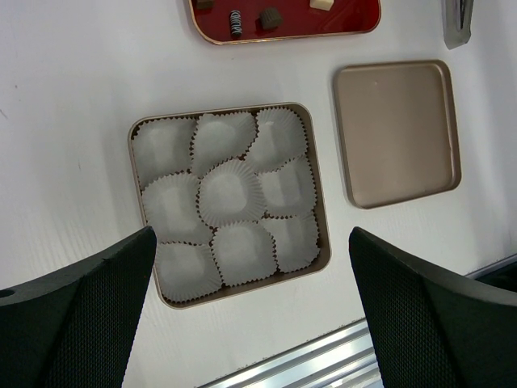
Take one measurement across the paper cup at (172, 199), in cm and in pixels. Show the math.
Real size ≈ 6.8 cm
Endpoints: (166, 176), (183, 241)
Apparent size = √((183 - 166)² + (241 - 176)²) = 67 px
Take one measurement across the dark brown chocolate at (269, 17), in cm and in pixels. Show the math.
Real size ≈ 2.4 cm
Endpoints: (261, 22), (280, 13)
Apparent size = √((280 - 261)² + (22 - 13)²) = 21 px
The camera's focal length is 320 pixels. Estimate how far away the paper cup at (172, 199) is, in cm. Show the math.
Distance from the camera = focal length · real size / apparent size = 320 · 6.8 / 67 = 32.5 cm
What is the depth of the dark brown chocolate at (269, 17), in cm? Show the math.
Distance from the camera = focal length · real size / apparent size = 320 · 2.4 / 21 = 36.6 cm
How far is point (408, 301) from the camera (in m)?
0.093
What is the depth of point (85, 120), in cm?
31.8
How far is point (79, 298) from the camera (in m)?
0.084
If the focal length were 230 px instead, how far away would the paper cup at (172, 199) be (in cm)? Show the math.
Distance from the camera = focal length · real size / apparent size = 230 · 6.8 / 67 = 23.3 cm
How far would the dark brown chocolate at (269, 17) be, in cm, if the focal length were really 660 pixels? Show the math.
Distance from the camera = focal length · real size / apparent size = 660 · 2.4 / 21 = 75.4 cm
